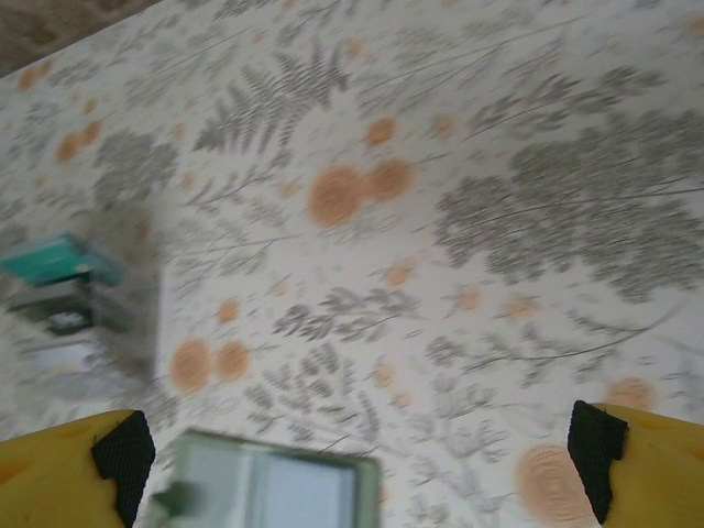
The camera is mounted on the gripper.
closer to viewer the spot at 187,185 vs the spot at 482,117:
The spot at 482,117.
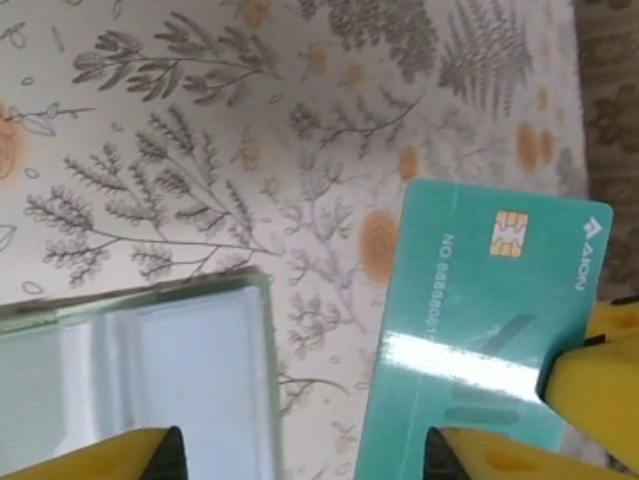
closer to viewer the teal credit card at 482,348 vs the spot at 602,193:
The teal credit card at 482,348.
